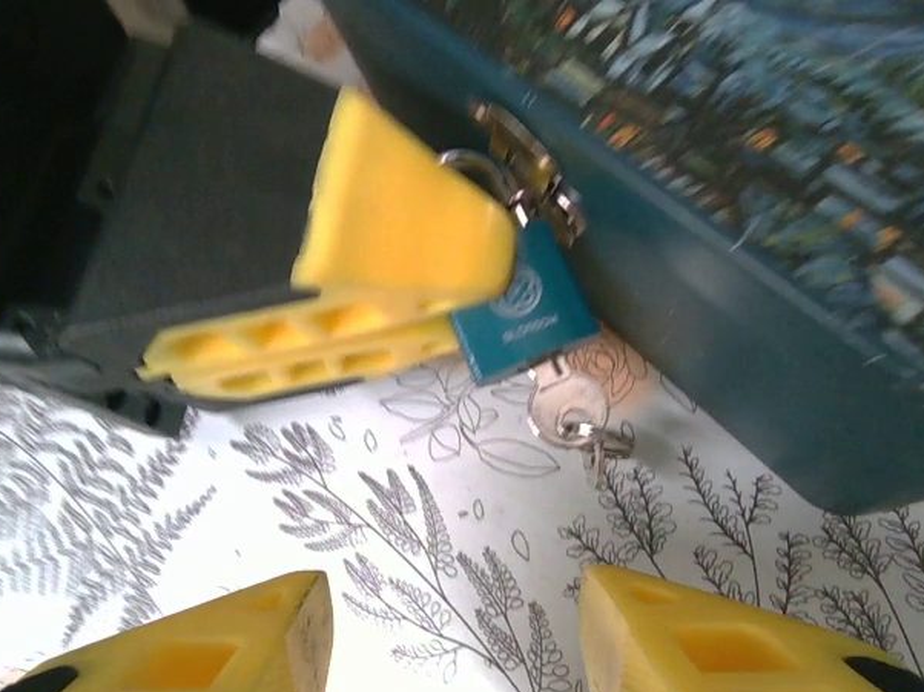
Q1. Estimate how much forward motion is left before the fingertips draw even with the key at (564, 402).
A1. Roughly 2.4 centimetres ahead of the tips.

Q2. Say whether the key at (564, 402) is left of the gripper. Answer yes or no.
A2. no

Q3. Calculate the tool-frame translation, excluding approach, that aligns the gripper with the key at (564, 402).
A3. Go 2.0 centimetres to the right and 2.1 centimetres up.

